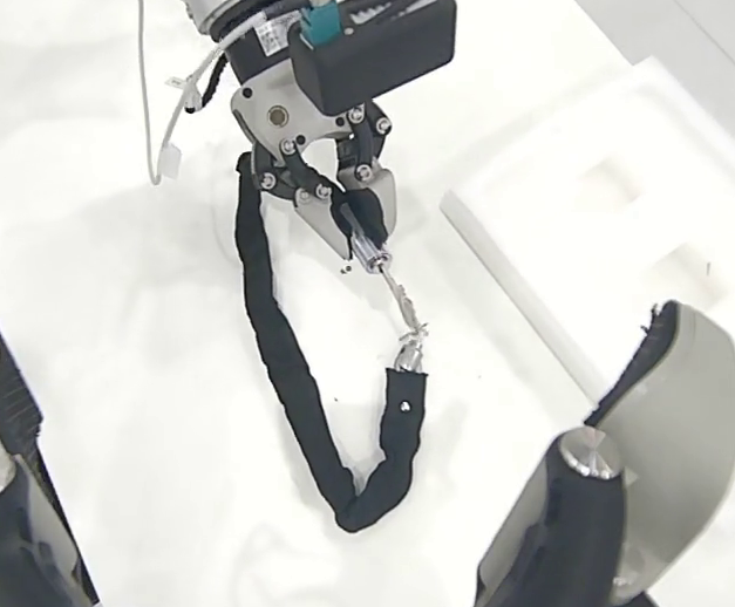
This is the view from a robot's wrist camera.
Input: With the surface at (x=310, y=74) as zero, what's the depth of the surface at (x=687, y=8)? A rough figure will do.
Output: How much farther the surface at (x=687, y=8) is than the surface at (x=310, y=74) from the camera: 0.97 m.
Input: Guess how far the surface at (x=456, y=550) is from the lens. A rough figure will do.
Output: Measured from the camera, the surface at (x=456, y=550) is 0.42 m away.
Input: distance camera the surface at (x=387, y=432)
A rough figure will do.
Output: Measured from the camera, the surface at (x=387, y=432) is 0.42 m away.
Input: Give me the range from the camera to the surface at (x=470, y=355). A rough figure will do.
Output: Along the camera's viewing axis, the surface at (x=470, y=355) is 0.45 m out.
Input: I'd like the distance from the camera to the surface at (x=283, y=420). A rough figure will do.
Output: In this image, the depth of the surface at (x=283, y=420) is roughly 0.44 m.
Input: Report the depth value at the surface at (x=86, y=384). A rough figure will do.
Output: By my estimate, the surface at (x=86, y=384) is 0.44 m from the camera.
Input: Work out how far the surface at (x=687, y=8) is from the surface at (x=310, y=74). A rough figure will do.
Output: The segment joining the surface at (x=687, y=8) and the surface at (x=310, y=74) has a length of 1.32 m.
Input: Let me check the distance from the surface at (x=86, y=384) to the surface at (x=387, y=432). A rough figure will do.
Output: distance from the surface at (x=86, y=384) to the surface at (x=387, y=432) is roughly 0.25 m
